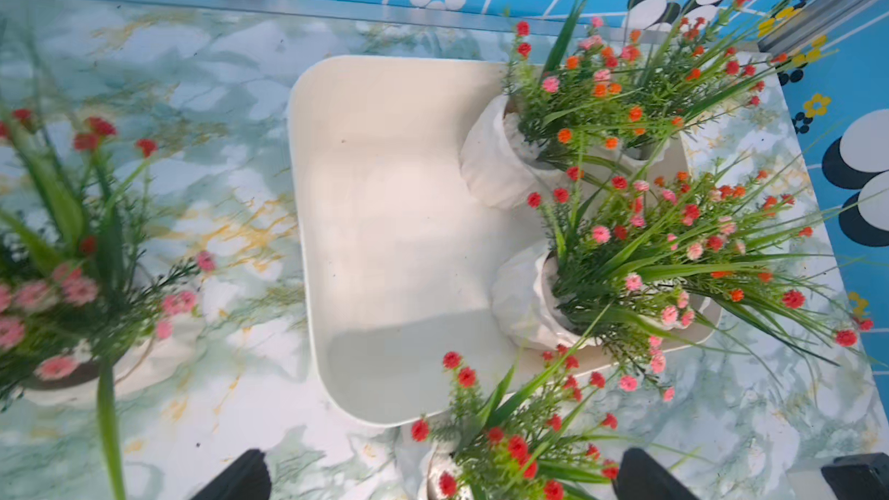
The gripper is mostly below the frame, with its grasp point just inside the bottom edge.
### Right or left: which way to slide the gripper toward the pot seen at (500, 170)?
Right.

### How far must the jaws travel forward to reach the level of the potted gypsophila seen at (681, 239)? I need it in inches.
5.6 inches.

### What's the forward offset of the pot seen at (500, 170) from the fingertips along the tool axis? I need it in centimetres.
24.7 centimetres.

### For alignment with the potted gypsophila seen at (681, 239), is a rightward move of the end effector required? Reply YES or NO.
YES.

